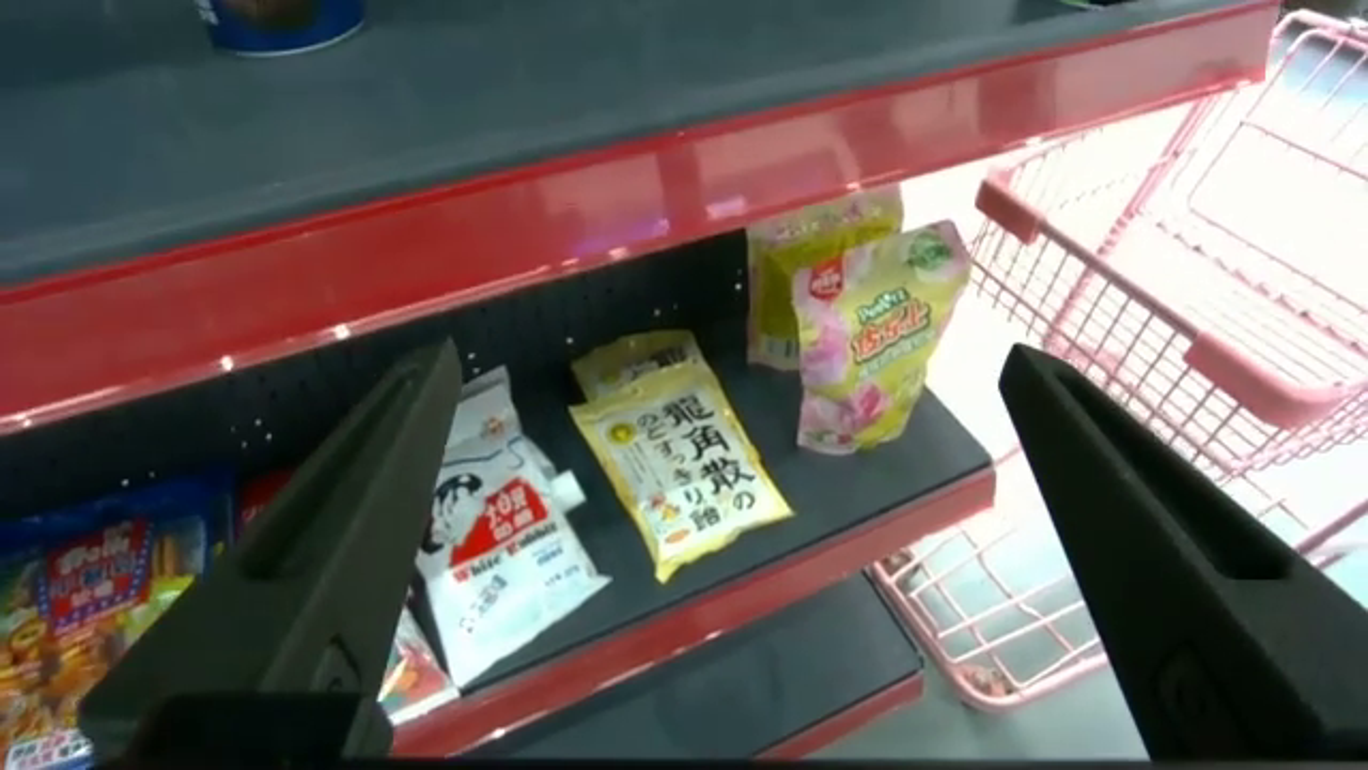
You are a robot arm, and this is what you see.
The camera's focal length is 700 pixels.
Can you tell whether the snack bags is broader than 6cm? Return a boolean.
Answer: True
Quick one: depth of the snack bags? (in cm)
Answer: ~61.2cm
